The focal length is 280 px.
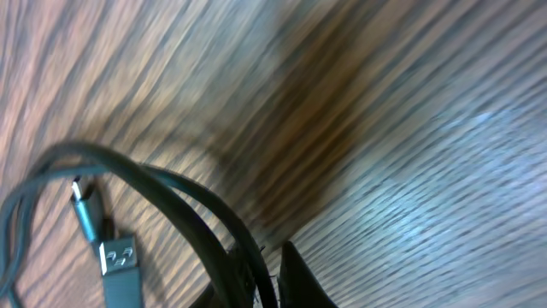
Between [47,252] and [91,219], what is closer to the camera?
[91,219]

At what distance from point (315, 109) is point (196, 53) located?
0.121 feet

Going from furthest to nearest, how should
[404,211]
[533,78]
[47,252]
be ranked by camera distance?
1. [47,252]
2. [404,211]
3. [533,78]

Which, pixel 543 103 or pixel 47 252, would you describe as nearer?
pixel 543 103

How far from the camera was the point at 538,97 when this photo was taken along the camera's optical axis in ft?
0.213

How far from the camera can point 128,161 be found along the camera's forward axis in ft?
0.271

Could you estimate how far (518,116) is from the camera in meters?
0.068

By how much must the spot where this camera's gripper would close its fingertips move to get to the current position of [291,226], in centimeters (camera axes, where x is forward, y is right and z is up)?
(0.3, 0.8, 0.9)

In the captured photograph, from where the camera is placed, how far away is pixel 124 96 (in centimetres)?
8.8

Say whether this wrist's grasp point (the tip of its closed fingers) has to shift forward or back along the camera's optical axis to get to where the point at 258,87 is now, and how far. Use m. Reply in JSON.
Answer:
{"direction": "back", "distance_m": 0.017}

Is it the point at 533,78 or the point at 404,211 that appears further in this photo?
the point at 404,211

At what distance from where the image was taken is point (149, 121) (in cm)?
9.1

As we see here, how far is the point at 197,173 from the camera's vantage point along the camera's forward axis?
0.096 metres

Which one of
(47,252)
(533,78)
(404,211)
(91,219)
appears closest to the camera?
(533,78)

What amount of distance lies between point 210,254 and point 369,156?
51 millimetres

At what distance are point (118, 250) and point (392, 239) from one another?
0.109 m

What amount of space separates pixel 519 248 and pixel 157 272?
0.451ft

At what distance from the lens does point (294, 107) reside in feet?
0.257

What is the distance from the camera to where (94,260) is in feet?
0.439

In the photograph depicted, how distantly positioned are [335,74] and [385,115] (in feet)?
0.058

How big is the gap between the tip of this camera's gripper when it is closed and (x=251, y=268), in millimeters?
24

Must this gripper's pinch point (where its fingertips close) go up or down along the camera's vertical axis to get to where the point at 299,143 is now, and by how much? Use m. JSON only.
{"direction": "up", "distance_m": 0.038}

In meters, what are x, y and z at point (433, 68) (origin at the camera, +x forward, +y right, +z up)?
(0.066, 0.039, 0.020)

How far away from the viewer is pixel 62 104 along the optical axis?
3.74 inches

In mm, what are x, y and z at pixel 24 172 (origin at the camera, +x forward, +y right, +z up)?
(115, -104, -8)

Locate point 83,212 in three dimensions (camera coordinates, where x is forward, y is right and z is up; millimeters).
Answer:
(109, -74, -24)

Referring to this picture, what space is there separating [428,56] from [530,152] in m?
0.038
